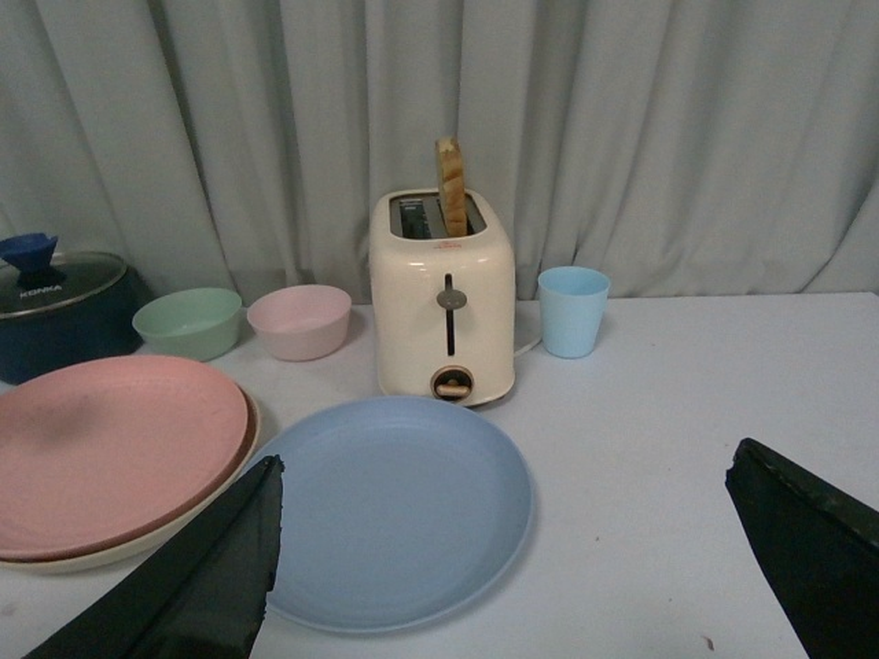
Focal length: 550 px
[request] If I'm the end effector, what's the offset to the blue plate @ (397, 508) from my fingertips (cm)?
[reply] 4.2 centimeters to the left, 25.9 centimeters down, 22.5 centimeters forward
